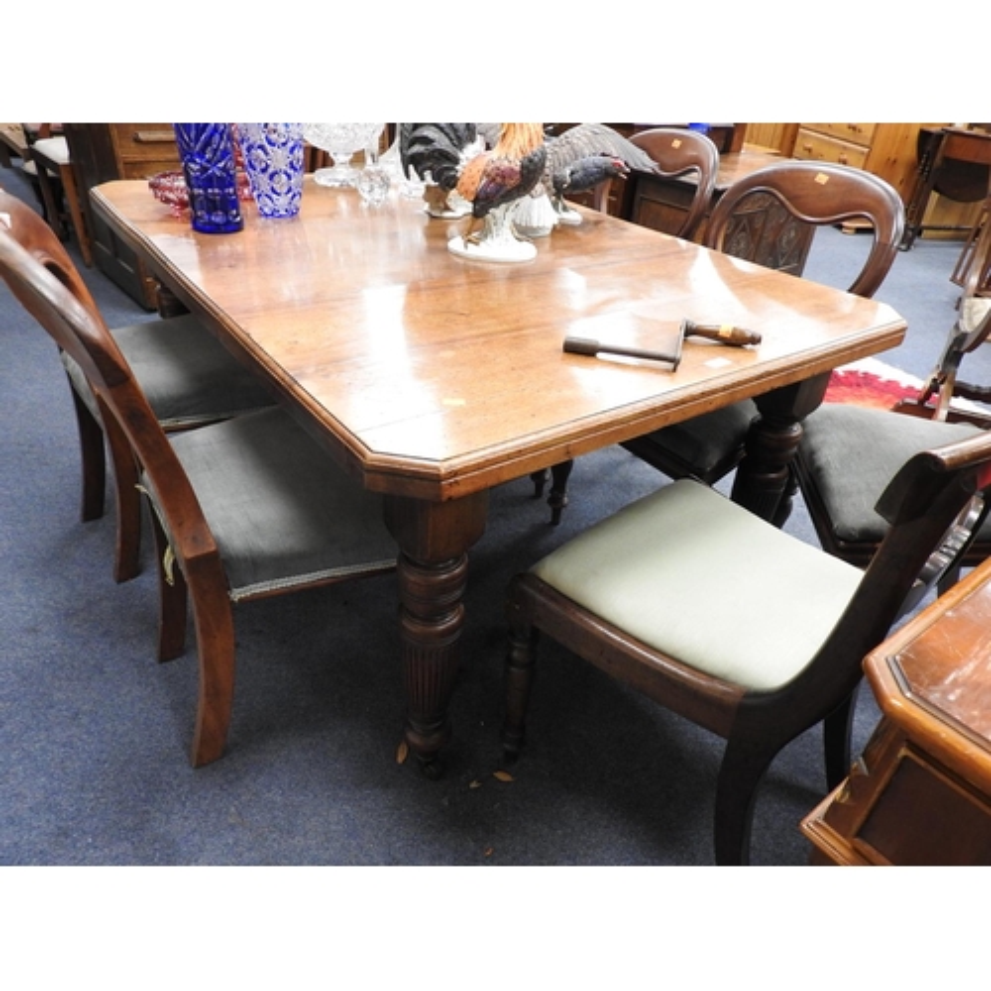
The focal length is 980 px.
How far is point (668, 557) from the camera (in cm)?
148.4
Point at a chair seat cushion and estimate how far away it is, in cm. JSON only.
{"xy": [706, 583], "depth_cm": 143.4}
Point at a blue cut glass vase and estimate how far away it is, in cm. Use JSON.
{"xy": [211, 177], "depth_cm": 172.2}
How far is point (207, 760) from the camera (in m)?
1.649
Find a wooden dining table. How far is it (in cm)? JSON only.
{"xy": [490, 367], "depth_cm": 138.1}
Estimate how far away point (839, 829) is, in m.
1.047
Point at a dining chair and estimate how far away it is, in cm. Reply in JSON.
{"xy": [668, 163], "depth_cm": 222.1}
